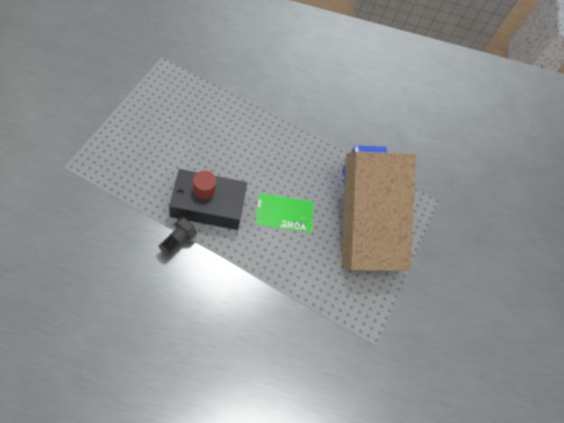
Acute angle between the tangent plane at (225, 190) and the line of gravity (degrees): 90
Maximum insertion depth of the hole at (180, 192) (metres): 0.005
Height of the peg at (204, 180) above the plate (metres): 0.026
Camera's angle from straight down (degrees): 28
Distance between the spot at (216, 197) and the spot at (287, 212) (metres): 0.117
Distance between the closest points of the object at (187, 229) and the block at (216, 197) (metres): 0.006
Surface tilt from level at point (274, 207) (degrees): 0
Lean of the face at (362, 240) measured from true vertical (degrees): 61
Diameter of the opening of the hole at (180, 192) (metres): 0.011
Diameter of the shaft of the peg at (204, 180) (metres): 0.032
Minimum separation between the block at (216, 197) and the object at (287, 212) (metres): 0.022
